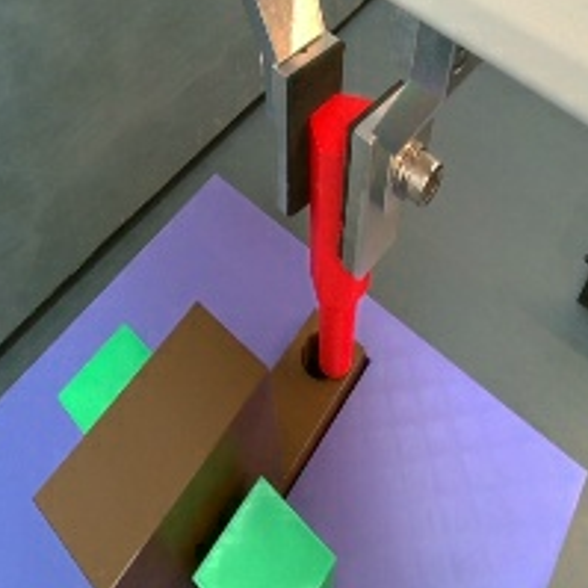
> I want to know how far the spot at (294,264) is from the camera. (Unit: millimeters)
approx. 253 millimeters
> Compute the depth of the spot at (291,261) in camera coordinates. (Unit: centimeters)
approx. 25.4 centimeters
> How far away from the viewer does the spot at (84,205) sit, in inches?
approx. 12.8 inches
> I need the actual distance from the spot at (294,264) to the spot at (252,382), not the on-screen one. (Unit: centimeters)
approx. 12.6 centimeters
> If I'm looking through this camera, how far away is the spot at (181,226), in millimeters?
approx. 269 millimeters
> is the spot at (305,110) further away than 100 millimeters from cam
yes
